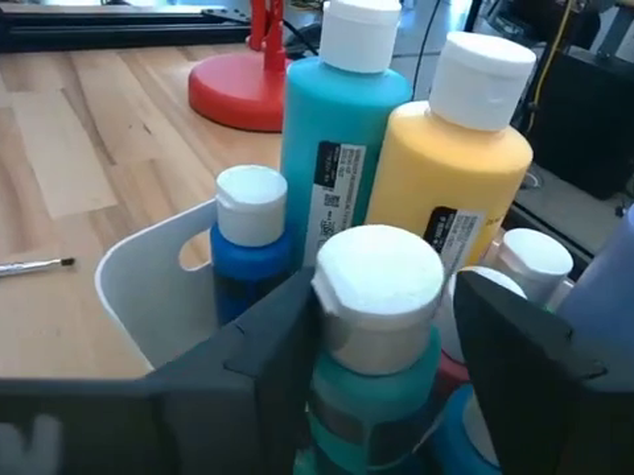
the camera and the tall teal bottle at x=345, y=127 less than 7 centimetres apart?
no
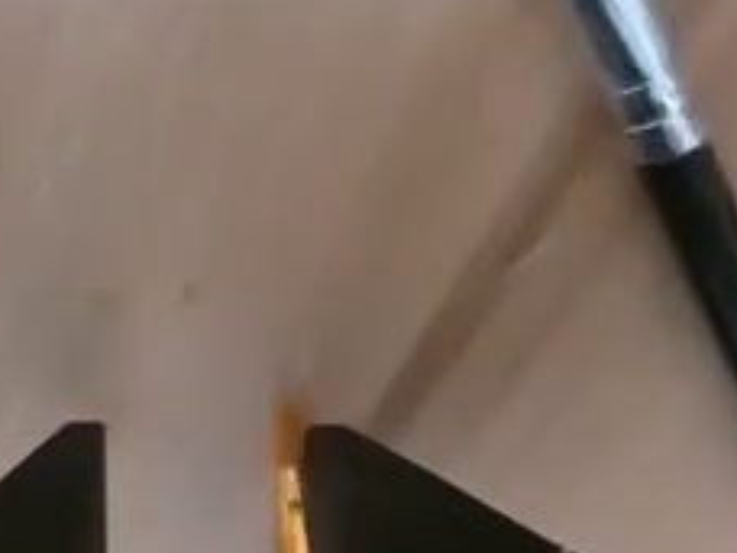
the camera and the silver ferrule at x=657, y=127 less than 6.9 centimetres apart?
no
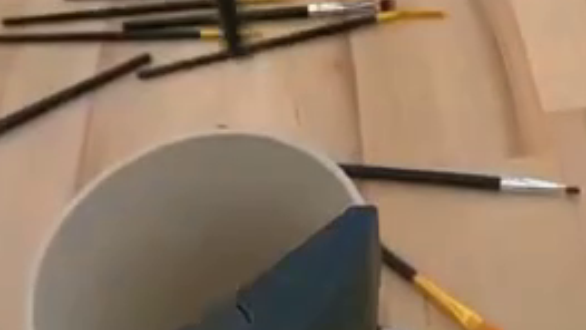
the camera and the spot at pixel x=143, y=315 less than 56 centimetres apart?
yes
